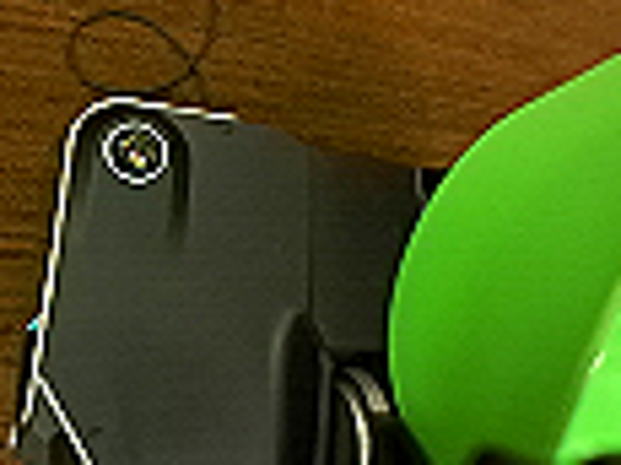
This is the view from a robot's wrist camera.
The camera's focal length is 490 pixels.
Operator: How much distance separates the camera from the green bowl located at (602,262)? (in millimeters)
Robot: ~92 mm.
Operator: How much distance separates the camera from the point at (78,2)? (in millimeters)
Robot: ~595 mm.
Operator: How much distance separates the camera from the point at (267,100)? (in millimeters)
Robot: ~784 mm.
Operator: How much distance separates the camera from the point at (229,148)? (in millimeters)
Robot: ~486 mm.
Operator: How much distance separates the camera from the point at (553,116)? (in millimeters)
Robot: ~128 mm.
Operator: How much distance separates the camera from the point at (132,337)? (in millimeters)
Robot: ~419 mm.
